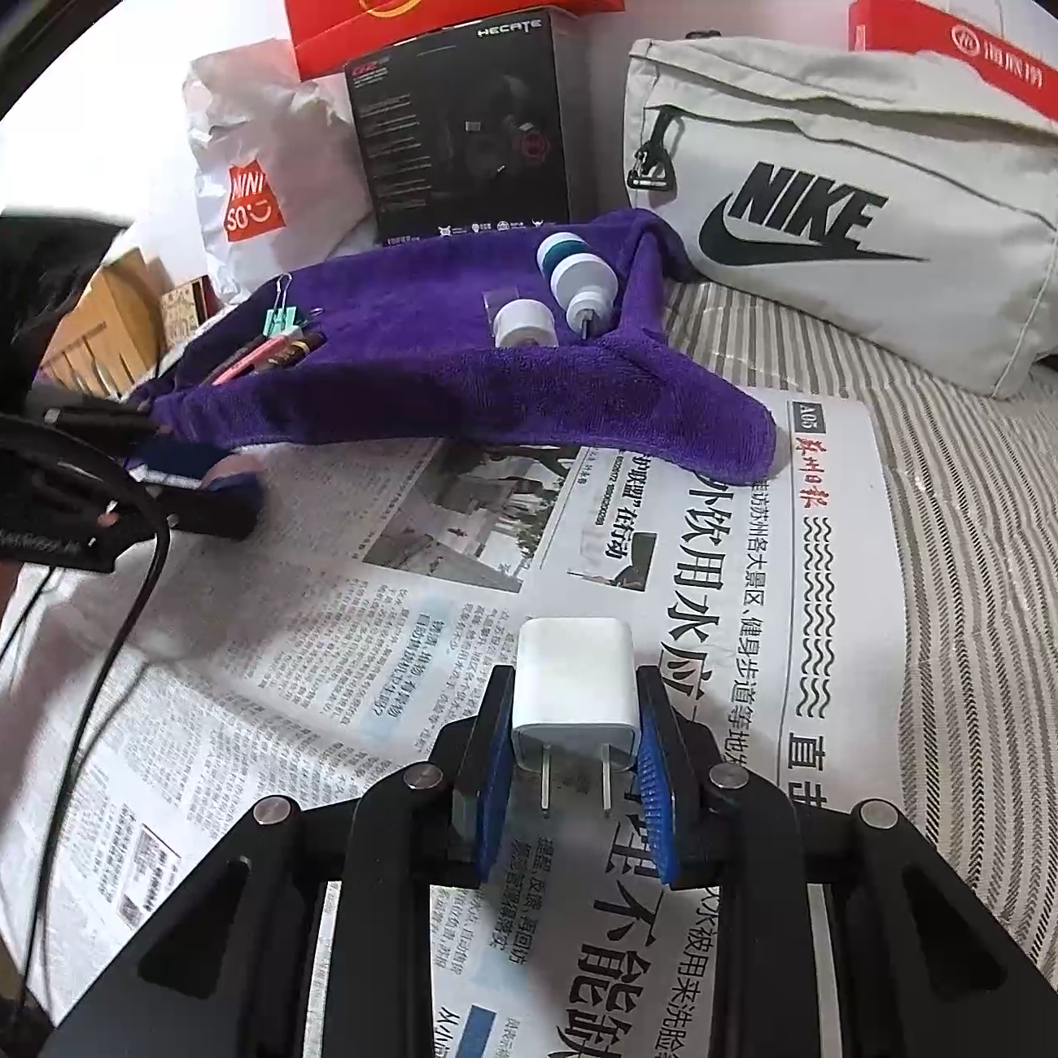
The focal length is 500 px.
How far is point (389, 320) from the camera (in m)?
0.292
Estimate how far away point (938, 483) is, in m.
0.166
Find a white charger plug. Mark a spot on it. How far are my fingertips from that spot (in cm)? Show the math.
Where the fingertips would meet: pixel (580, 691), depth: about 12.9 cm
White charger plug: pixel (576, 684), depth: about 10.2 cm
Forward = object depth - fingertip depth = 10.2 - 12.9 = -2.7 cm
Right of the fingertips: about -0.1 cm
Down from the fingertips: about -0.9 cm
Distance = sqrt(forward^2 + right^2 + down^2) = sqrt((-2.7)^2 + (-0.1)^2 + (-0.9)^2) = 2.8 cm
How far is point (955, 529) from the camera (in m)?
0.151
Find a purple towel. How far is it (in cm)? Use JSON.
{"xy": [404, 361], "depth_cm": 17.9}
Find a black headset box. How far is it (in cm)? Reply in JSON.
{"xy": [518, 126], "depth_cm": 30.7}
